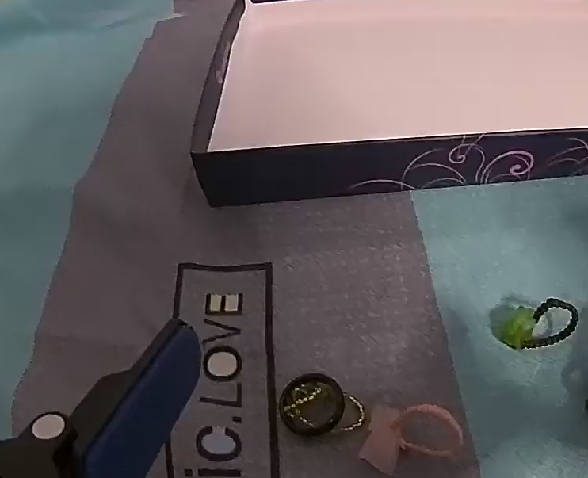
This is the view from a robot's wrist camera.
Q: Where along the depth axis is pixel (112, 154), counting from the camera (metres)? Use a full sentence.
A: In this image, the depth of pixel (112, 154) is roughly 0.257 metres.
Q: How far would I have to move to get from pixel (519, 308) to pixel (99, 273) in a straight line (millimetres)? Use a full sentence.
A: The distance from pixel (519, 308) to pixel (99, 273) is 173 millimetres.
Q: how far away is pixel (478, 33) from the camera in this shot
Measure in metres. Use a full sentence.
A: The camera is separated from pixel (478, 33) by 0.293 metres.
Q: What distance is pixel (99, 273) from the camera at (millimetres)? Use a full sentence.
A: From the lens, pixel (99, 273) is about 205 millimetres away.
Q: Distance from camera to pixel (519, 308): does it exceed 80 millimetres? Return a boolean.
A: true
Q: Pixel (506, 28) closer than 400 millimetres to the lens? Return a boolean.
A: true
